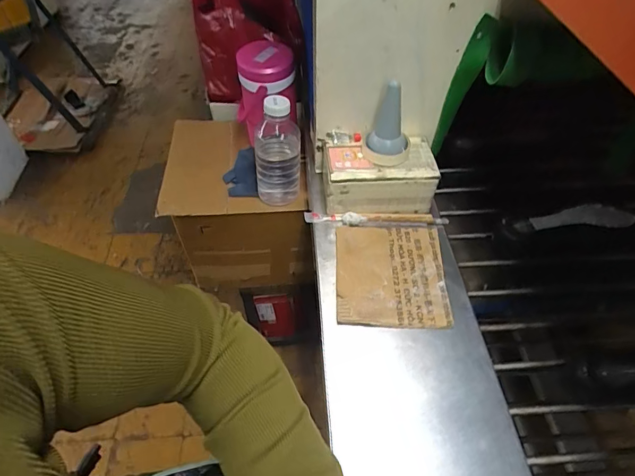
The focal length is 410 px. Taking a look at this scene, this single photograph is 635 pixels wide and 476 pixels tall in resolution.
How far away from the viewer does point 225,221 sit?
0.902 meters

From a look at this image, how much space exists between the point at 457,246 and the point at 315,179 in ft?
1.191

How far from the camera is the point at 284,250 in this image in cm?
100.2

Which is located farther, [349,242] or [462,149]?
[462,149]

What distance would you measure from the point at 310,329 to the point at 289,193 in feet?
2.003

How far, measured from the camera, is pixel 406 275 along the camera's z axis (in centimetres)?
66.9

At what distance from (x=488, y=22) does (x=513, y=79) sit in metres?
0.097

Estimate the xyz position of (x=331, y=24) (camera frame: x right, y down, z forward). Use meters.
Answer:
(0.021, -0.328, 0.626)

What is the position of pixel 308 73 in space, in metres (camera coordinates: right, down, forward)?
(-0.023, -0.433, 1.071)

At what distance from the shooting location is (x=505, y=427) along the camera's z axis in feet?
1.714

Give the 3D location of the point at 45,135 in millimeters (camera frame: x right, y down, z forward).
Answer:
(-1398, -529, 2100)

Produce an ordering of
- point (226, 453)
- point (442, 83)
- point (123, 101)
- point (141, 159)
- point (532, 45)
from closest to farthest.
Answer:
point (226, 453)
point (532, 45)
point (442, 83)
point (141, 159)
point (123, 101)

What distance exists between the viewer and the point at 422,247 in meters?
0.709

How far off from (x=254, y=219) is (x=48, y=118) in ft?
5.971

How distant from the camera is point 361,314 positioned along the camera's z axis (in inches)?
24.41

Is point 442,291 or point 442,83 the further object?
point 442,83

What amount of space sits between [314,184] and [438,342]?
1.385 ft

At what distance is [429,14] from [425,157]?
235mm

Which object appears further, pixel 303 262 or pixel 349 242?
pixel 303 262

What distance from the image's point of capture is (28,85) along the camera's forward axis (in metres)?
2.159

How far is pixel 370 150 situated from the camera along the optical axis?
0.733m

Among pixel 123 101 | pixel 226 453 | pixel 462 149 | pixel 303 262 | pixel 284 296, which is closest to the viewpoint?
pixel 226 453

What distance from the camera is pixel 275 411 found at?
28.3 centimetres
